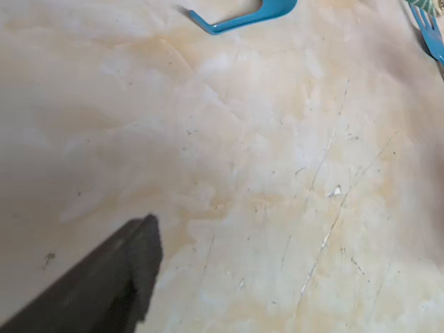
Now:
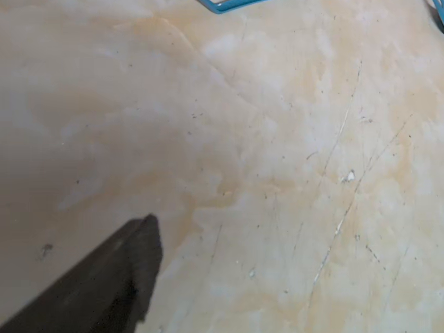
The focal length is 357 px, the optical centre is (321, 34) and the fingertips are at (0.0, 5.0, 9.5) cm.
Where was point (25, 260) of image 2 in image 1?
[28, 268]
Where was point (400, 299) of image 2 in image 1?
[383, 311]
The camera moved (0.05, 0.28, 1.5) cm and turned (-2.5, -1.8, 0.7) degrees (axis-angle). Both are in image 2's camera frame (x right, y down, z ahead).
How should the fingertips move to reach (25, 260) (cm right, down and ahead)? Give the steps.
Match in image 1: (28, 268)
Lens distortion: small
Corrected for the turn = (28, 268) rotated by (2.5, 1.8, -0.7) degrees = (56, 244)
Shift in x = 56 - 25 = 31 px
Pixels from centre = 56 - 321 = -265 px
Depth = (focal length * move right - pixels from centre * move ahead) / shift = (357 * 0.05 - (-265) * 1.5) / 31 = (17.85 - (-397.5)) / 31 = 415.35 / 31 = 13.4 cm
Right of the camera: about -11.2 cm
Down from the camera: about 8.0 cm
From the fingertips = (right, down, depth) - fingertips = (-11.2, 8.0, 13.4) - (0.0, 5.0, 9.5) = (-11.2, 3.0, 3.9) cm
Is that point where the fingertips would close? no
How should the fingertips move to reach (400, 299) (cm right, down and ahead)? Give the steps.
Match in image 1: (383, 311)
Lens distortion: small, but non-square pixels can throw off triangulation
Depth: about 23.5 cm
Right of the camera: about 5.1 cm
Down from the camera: about 16.3 cm
From the fingertips = (right, down, depth) - fingertips = (5.1, 16.3, 23.5) - (0.0, 5.0, 9.5) = (5.1, 11.3, 14.0) cm
Is that point where the fingertips would close? no
